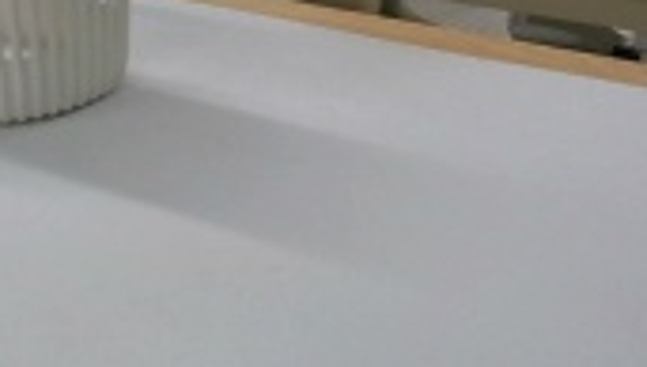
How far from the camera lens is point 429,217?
0.30m

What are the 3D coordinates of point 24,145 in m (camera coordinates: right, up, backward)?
(-0.122, 0.015, -0.324)

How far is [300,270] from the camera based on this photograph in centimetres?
26.7

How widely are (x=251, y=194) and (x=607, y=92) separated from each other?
199mm

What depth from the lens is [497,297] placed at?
0.26 meters

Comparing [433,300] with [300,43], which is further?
[300,43]

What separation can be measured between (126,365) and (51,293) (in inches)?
1.60

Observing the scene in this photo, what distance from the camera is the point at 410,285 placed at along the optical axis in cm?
26.5

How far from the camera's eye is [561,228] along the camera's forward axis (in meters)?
0.30

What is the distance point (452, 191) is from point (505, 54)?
215mm

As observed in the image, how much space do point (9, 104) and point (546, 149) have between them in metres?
0.23

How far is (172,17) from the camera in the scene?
0.47 metres

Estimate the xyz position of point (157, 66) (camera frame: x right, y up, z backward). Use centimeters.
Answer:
(-8.5, 5.9, -40.8)

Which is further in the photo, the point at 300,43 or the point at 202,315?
the point at 300,43

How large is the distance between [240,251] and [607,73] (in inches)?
11.83

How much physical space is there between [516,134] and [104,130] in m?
0.18

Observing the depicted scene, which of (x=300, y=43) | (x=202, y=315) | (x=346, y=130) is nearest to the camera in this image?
(x=202, y=315)

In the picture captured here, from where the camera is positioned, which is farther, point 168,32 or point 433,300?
point 168,32

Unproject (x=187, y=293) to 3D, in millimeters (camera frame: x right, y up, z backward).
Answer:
(-42, -34, -251)

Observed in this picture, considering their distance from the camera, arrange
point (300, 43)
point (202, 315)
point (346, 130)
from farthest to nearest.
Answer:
point (300, 43)
point (346, 130)
point (202, 315)

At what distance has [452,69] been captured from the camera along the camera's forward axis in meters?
0.43

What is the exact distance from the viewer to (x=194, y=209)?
29.3 centimetres

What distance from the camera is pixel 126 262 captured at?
26.2 cm
